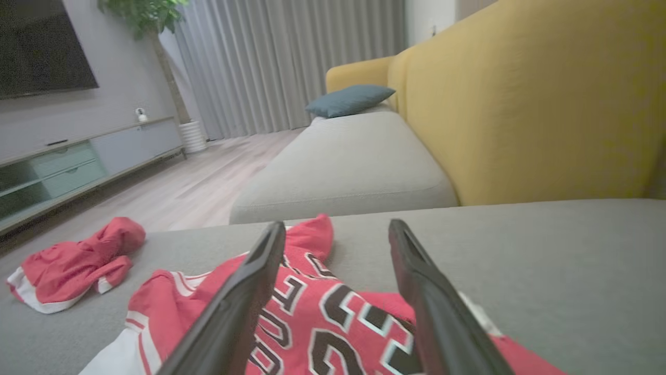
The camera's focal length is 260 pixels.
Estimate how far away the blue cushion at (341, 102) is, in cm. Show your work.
Actual size ≈ 51.3 cm
Opposite edges: (312, 112), (389, 88)
Size in pixels = √((389 - 312)² + (112 - 88)²) = 81 px
Depth = focal length × actual size / size in pixels = 260 × 51.3 / 81 = 164.7 cm
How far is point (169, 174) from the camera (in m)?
2.411
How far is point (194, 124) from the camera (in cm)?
315.3
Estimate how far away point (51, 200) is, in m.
1.676
